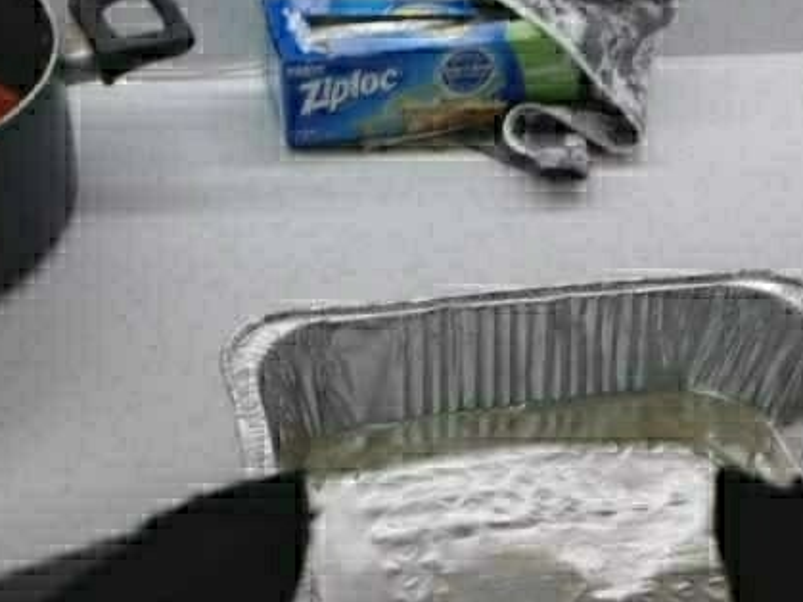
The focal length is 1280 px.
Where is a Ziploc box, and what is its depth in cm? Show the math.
Pixel: (365, 68)
Edge pixels: (270, 73), (562, 51)
Apparent size = sqrt((562 - 270)**2 + (73 - 51)**2) = 293 px
Physical size ~ 17.0 cm
Distance from the camera = focal length * physical size / apparent size = 1280 * 17.0 / 293 = 74.3 cm
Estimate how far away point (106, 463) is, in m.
0.575
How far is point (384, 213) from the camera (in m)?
0.721
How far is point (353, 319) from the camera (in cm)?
59.0
